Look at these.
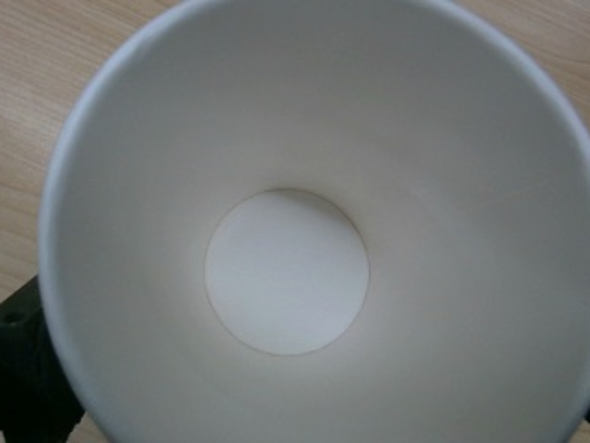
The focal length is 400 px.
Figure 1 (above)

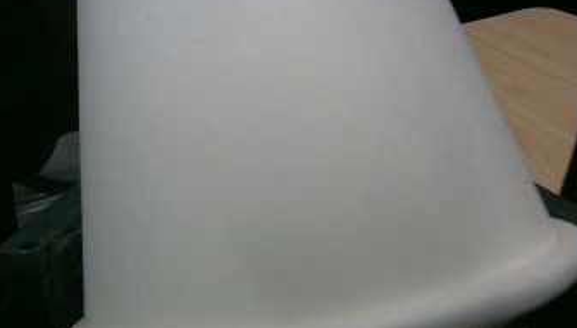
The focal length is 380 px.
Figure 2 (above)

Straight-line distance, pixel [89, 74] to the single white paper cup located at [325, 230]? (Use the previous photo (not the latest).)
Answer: Approx. 4.5 in
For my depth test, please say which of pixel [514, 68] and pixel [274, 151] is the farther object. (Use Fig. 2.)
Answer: Pixel [514, 68]
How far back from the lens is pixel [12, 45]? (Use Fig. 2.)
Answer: Approx. 8.9 in
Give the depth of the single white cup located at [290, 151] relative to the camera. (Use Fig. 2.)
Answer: Approx. 2.2 in
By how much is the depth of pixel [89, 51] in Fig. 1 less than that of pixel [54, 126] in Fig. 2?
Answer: 4.6 in
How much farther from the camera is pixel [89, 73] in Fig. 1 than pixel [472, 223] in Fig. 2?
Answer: 4.0 in
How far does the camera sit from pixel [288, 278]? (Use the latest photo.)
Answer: Approx. 2.1 in
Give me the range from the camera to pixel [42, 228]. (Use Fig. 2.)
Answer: Approx. 2.5 in
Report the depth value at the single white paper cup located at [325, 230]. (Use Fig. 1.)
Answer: Approx. 5.7 in
